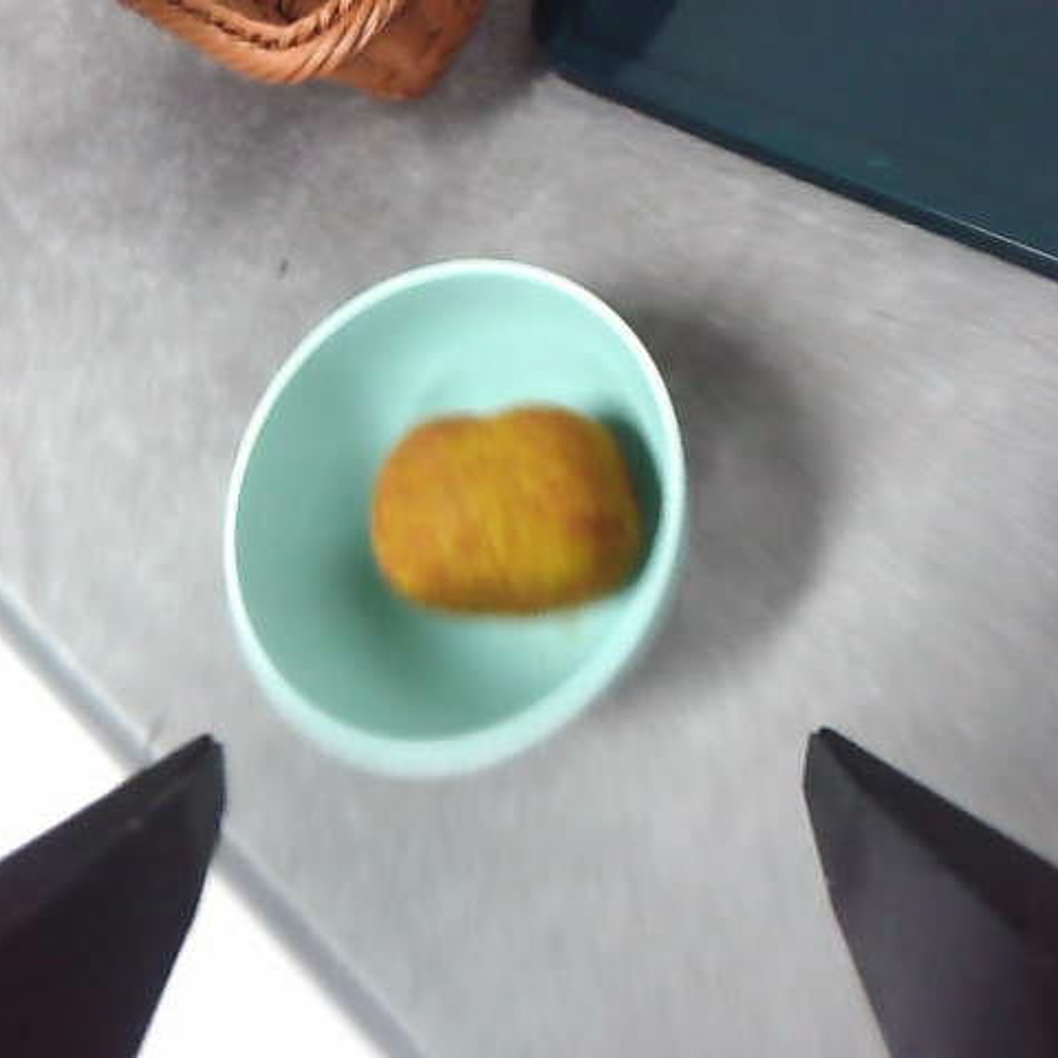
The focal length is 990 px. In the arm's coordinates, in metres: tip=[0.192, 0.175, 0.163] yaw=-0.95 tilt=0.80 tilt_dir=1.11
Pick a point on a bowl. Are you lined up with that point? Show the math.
Bowl: at (411, 693)
Where the gripper would land, going straight down: (758, 809)
Offset right in the image ≈ -0.082 m
Offset up in the image ≈ 0.028 m
Image right, in the arm's axes = (cos(yaw), sin(yaw)) = (cos(-0.95), sin(-0.95)) = (0.582, -0.813)
Image up, in the arm's axes = (-sin(yaw), cos(yaw)) = (0.813, 0.582)
Move = offset right × image right + offset up × image up = -0.082 × (0.582, -0.813) + 0.028 × (0.813, 0.582) = (-0.025, 0.083) m
New position = tip + move = (0.192, 0.175) + (-0.025, 0.083) = (0.167, 0.258) m
Distance to move = √((-0.025)² + 0.083²) = 0.087 m
Lined up (within 0.02 m)? 0.087 ≥ 0.02, so no
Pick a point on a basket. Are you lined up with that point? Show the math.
Basket: at (391, 49)
Where the gripper would land, going straight down: (758, 809)
Offset right in the image ≈ -0.086 m
Offset up in the image ≈ 0.219 m
Image right, in the arm's axes = (cos(yaw), sin(yaw)) = (cos(-0.95), sin(-0.95)) = (0.582, -0.813)
Image up, in the arm's axes = (-sin(yaw), cos(yaw)) = (0.813, 0.582)
Move = offset right × image right + offset up × image up = -0.086 × (0.582, -0.813) + 0.219 × (0.813, 0.582) = (0.128, 0.197) m
New position = tip + move = (0.192, 0.175) + (0.128, 0.197) = (0.320, 0.372) m
Distance to move = √(0.128² + 0.197²) = 0.235 m
Lined up (within 0.02 m)? 0.235 ≥ 0.02, so no
